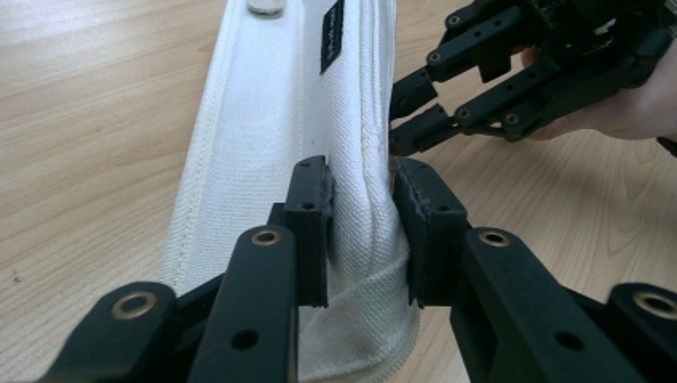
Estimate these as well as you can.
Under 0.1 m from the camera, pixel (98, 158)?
no
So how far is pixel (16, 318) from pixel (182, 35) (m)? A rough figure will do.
0.18 m
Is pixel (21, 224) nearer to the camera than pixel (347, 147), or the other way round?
pixel (347, 147)
